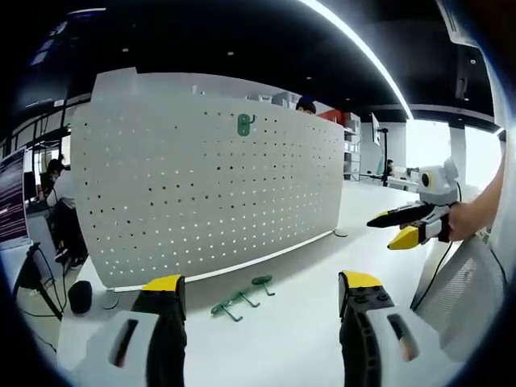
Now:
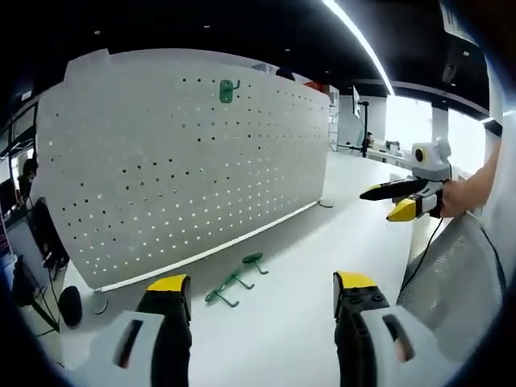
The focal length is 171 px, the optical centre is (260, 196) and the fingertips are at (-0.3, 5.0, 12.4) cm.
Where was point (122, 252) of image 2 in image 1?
[140, 260]
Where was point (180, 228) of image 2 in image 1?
[196, 246]
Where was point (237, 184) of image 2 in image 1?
[252, 210]
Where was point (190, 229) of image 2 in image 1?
[206, 248]
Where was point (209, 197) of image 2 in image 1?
[225, 221]
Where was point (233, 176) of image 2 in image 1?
[249, 203]
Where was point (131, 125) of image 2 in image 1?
[158, 149]
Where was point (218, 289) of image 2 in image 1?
[224, 304]
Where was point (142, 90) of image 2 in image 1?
[168, 119]
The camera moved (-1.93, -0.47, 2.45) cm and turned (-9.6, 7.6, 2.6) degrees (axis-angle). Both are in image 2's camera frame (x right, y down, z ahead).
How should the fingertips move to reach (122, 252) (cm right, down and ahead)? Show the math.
In image 1: (140, 260)
Lens distortion: too large to triangulate
Estimated depth ≈ 21.0 cm
Right of the camera ≈ -23.9 cm
Down from the camera ≈ 9.7 cm
From the fingertips = (right, down, depth) − fingertips = (-23.9, 9.7, 21.0) − (-0.3, 5.0, 12.4) = (-23.6, 4.7, 8.6) cm
Would closing now pinch that exact spot? no
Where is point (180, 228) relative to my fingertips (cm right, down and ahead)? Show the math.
In image 1: (196, 246)
Lens distortion: small
Corrected for the turn = (196, 246) rotated by (9.6, -7.6, -2.6) degrees = (173, 221)
Parallax in x = 173 − 180 = -7 px, too small to triangulate
Estimated depth ≈ 27.9 cm
Right of the camera ≈ -14.4 cm
Down from the camera ≈ 5.7 cm
From the fingertips = (right, down, depth) − fingertips = (-14.4, 5.7, 27.9) − (-0.3, 5.0, 12.4) = (-14.1, 0.7, 15.5) cm
Would closing now pinch that exact spot? no
